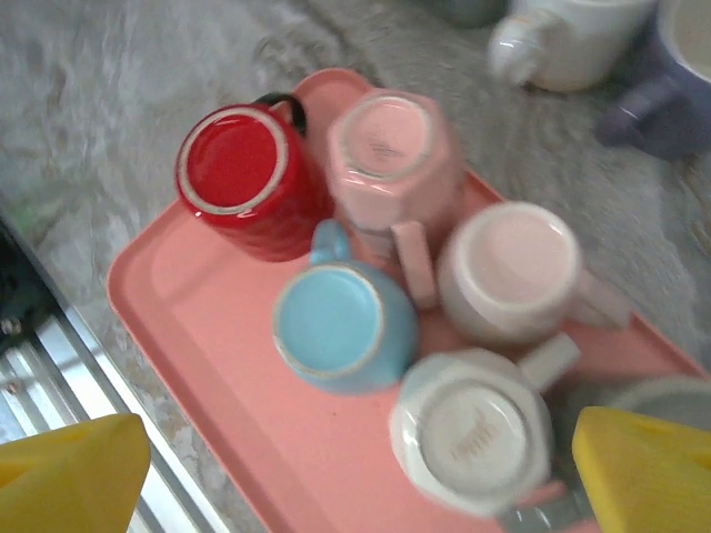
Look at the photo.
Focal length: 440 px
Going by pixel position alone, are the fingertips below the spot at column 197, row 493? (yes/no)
No.
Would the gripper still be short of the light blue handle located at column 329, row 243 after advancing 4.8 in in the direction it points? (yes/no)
Yes.
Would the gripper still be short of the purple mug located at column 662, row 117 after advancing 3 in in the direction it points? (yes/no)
Yes.
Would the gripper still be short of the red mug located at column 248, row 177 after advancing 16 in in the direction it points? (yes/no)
No.
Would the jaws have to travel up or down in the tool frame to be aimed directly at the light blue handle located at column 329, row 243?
Down.
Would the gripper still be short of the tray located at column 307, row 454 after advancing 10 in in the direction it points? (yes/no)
No.
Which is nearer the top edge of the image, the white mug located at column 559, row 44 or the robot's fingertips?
The white mug located at column 559, row 44.
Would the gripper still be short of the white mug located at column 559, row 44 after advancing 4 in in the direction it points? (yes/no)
Yes.
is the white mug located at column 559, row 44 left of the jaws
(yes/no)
No.
